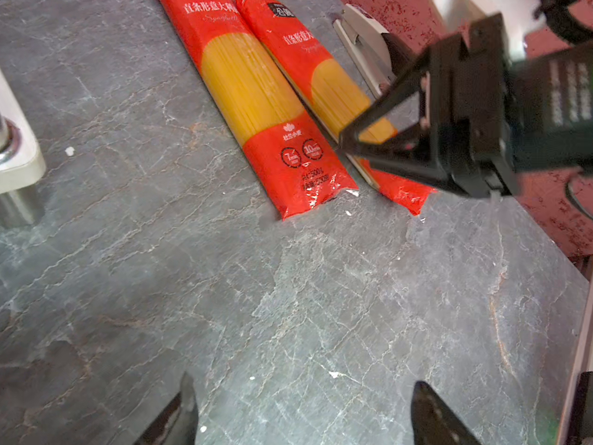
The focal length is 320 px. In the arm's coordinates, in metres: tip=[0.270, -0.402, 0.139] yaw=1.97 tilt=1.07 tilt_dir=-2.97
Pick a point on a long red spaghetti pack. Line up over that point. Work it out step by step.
Long red spaghetti pack: pixel (303, 175)
Where the gripper would land: (221, 420)
Offset right in the picture ≈ 0.044 m
Offset up in the picture ≈ 0.173 m
Picture right, in the arm's axes = (cos(yaw), sin(yaw)) = (cos(1.97), sin(1.97)) = (-0.389, 0.921)
Picture up, in the arm's axes = (-sin(yaw), cos(yaw)) = (-0.921, -0.389)
Move = offset right × picture right + offset up × picture up = 0.044 × (-0.389, 0.921) + 0.173 × (-0.921, -0.389) = (-0.176, -0.027) m
New position = tip + move = (0.270, -0.402) + (-0.176, -0.027) = (0.094, -0.429) m
Length of the move = √((-0.176)² + (-0.027)²) = 0.178 m
Lined up to begin with (within 0.02 m)? 0.178 ≥ 0.02, so no
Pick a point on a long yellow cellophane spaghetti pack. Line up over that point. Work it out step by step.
Long yellow cellophane spaghetti pack: pixel (334, 96)
Where the gripper would land: (221, 420)
Offset right in the picture ≈ 0.077 m
Offset up in the picture ≈ 0.281 m
Picture right, in the arm's axes = (cos(yaw), sin(yaw)) = (cos(1.97), sin(1.97)) = (-0.389, 0.921)
Picture up, in the arm's axes = (-sin(yaw), cos(yaw)) = (-0.921, -0.389)
Move = offset right × picture right + offset up × picture up = 0.077 × (-0.389, 0.921) + 0.281 × (-0.921, -0.389) = (-0.289, -0.038) m
New position = tip + move = (0.270, -0.402) + (-0.289, -0.038) = (-0.019, -0.440) m
Length of the move = √((-0.289)² + (-0.038)²) = 0.291 m
Lined up to begin with (within 0.02 m)? 0.291 ≥ 0.02, so no
